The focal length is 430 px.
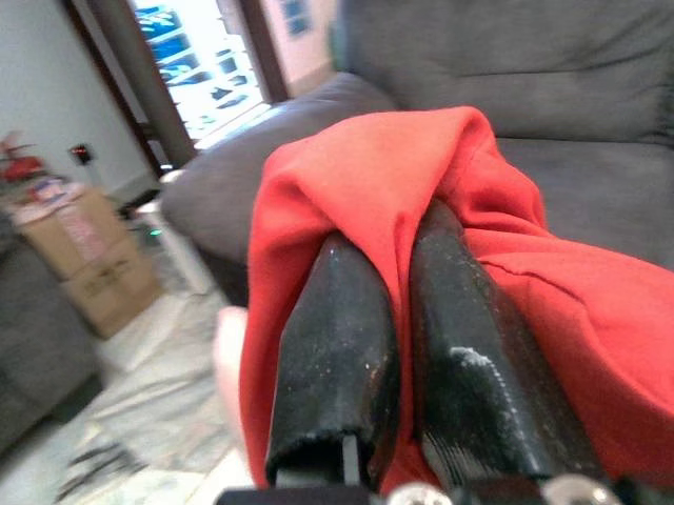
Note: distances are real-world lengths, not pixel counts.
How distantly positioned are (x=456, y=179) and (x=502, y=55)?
0.864m

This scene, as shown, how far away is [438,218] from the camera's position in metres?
0.081

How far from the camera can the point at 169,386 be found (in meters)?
1.108

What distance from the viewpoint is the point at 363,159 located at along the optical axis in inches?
3.25

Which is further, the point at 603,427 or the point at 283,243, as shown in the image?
the point at 283,243

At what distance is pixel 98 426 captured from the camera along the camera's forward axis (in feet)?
3.483

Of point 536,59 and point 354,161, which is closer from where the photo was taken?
point 354,161

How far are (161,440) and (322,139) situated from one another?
1088mm

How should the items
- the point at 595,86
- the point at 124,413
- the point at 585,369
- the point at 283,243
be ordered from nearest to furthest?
the point at 585,369 < the point at 283,243 < the point at 595,86 < the point at 124,413

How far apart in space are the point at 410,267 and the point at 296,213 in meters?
0.025

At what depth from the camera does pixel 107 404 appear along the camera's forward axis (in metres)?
1.112

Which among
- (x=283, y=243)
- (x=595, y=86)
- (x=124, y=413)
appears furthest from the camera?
(x=124, y=413)

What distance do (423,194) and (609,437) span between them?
46 mm

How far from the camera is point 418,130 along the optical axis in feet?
0.309

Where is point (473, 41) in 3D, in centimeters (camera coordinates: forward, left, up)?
(83.3, -27.3, 39.9)

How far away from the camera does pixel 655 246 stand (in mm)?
524

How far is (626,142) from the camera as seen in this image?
0.817 meters

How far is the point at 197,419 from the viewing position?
1.005 metres

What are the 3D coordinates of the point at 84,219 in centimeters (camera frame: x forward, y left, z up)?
(120.8, 70.7, 7.3)

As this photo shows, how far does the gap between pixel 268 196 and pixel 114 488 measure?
1096mm

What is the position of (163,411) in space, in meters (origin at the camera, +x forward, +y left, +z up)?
(1.049, 0.420, -0.412)

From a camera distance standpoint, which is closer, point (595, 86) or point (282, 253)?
point (282, 253)
